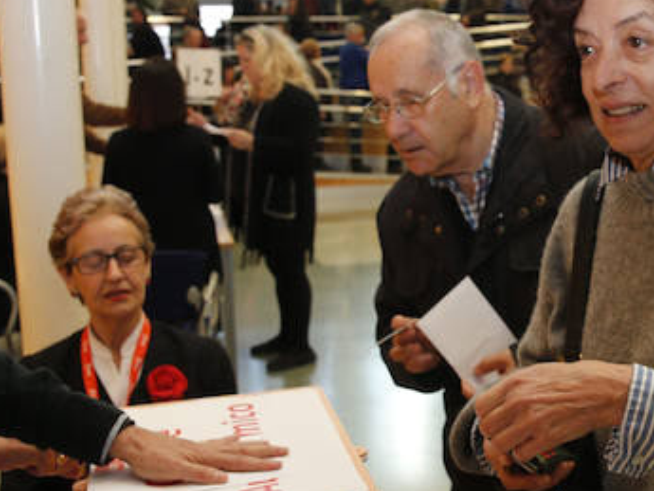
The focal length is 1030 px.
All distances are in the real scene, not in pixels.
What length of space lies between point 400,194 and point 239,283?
6.70 m

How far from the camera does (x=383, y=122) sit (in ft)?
8.06

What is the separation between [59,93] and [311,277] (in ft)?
18.5

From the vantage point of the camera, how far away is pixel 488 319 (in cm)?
186

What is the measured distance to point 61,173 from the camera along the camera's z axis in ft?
11.4

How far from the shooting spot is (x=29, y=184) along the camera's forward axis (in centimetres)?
349

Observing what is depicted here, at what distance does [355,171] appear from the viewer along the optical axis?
45.4 ft

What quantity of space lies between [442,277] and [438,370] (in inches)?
8.1

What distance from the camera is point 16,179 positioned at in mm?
3508

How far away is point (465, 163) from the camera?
7.47 feet

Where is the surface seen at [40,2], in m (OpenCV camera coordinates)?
(-0.86, -0.75, 3.37)

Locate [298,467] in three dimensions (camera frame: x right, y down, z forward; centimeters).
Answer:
(-3, 29, 135)

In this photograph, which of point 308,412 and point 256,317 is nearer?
point 308,412

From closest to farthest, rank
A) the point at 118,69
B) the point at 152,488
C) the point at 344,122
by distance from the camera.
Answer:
the point at 152,488, the point at 118,69, the point at 344,122

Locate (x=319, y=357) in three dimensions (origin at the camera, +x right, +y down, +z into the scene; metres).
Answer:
(-0.03, 0.70, 6.51)

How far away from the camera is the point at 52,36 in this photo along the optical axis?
339 centimetres

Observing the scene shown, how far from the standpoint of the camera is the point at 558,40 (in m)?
1.45

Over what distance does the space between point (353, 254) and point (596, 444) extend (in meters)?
8.53

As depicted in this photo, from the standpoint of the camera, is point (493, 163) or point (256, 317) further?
point (256, 317)

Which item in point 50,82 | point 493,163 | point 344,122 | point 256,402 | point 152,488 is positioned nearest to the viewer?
point 152,488

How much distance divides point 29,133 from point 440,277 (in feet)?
5.63

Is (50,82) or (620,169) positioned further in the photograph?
(50,82)

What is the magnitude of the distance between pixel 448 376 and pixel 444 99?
0.61m
